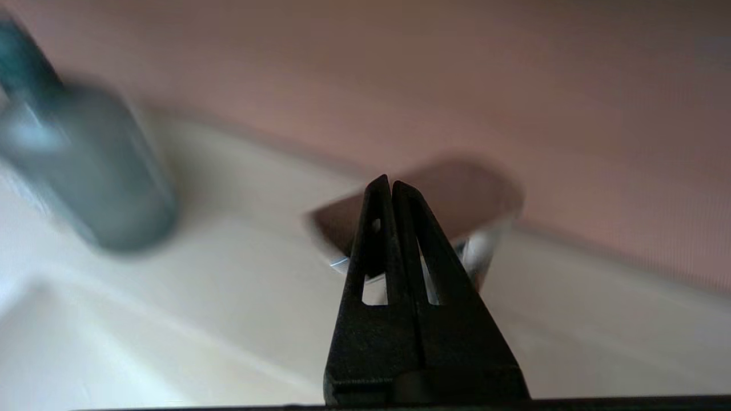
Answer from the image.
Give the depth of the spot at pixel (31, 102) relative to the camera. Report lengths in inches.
8.7 inches
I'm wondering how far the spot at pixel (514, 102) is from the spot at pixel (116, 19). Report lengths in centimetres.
27.8 centimetres
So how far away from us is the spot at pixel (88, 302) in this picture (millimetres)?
296 millimetres
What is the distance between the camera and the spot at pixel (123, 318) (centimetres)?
28.7 centimetres
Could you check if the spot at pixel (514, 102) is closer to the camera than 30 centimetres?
Yes
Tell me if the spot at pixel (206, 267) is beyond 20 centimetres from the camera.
Yes
